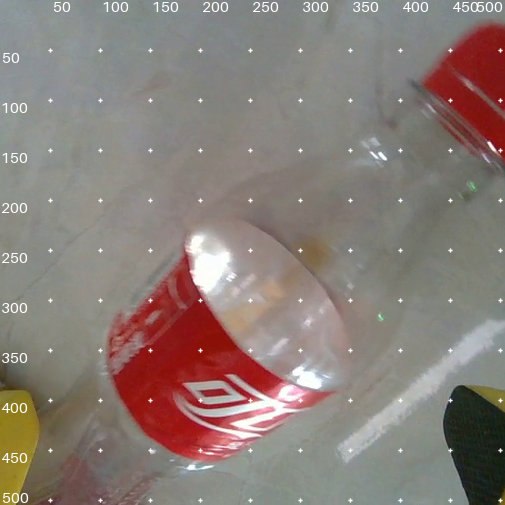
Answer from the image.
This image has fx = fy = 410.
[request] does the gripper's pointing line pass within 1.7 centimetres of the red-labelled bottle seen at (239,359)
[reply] Yes.
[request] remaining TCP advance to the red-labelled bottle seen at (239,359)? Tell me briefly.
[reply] Something like 0.9 centimetres.
